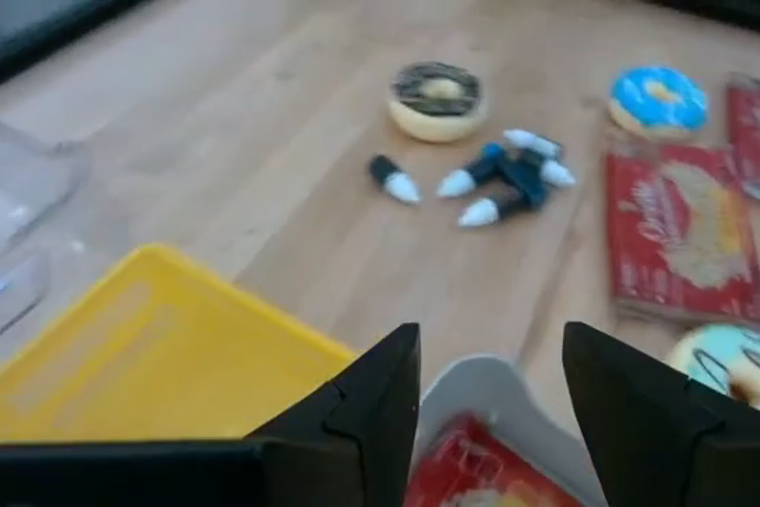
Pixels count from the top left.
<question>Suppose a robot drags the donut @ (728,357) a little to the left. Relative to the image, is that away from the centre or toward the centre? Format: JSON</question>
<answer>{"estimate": "toward the centre"}</answer>
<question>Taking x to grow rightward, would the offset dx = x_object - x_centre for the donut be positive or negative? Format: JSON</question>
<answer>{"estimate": "positive"}</answer>
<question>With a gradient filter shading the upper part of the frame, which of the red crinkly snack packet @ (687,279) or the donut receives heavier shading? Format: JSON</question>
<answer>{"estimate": "the red crinkly snack packet"}</answer>
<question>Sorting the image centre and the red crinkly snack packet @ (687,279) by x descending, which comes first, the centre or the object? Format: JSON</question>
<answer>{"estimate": "the object"}</answer>
